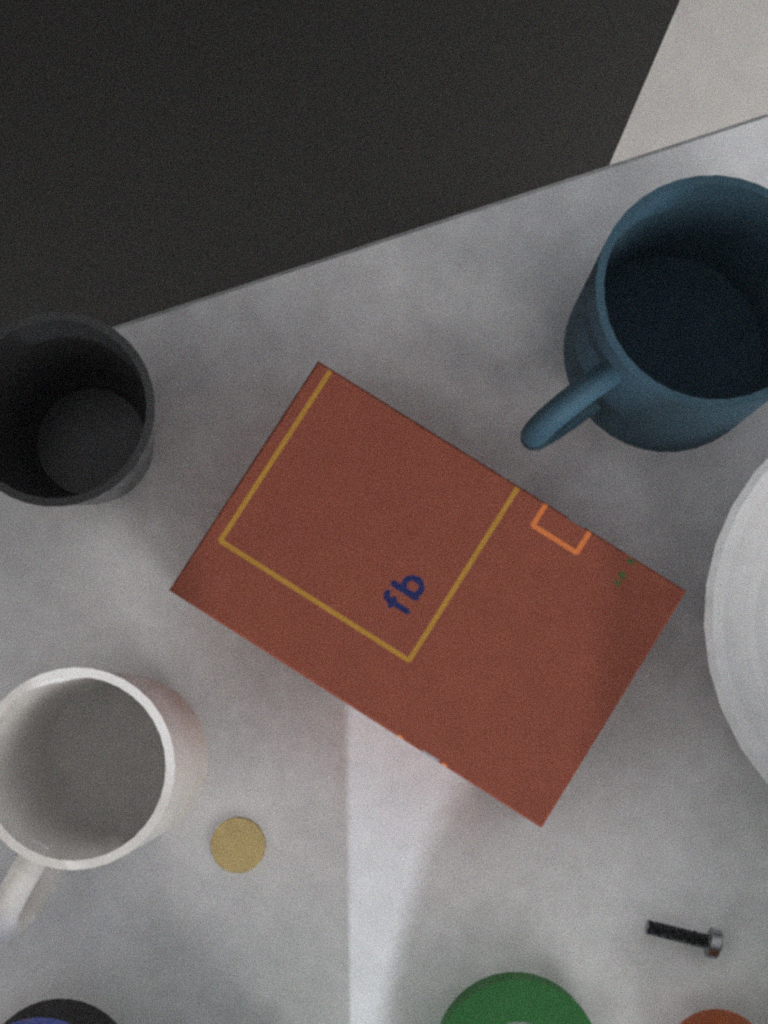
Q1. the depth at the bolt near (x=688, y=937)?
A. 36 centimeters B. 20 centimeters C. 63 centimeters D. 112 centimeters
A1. C. 63 centimeters

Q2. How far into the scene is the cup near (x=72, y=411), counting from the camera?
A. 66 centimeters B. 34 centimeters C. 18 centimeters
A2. A. 66 centimeters

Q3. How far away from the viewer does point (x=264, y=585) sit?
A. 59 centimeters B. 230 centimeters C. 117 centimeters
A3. A. 59 centimeters

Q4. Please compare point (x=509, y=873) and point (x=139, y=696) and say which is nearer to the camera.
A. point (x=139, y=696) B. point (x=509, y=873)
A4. A. point (x=139, y=696)

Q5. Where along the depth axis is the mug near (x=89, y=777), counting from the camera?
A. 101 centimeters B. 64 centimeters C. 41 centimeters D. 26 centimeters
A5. B. 64 centimeters

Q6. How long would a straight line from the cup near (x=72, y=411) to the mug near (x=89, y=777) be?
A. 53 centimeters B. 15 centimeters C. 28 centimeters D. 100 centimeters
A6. B. 15 centimeters

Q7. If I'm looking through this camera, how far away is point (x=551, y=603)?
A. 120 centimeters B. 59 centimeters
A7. B. 59 centimeters

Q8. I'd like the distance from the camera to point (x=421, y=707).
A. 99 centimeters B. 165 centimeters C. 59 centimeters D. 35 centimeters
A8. C. 59 centimeters

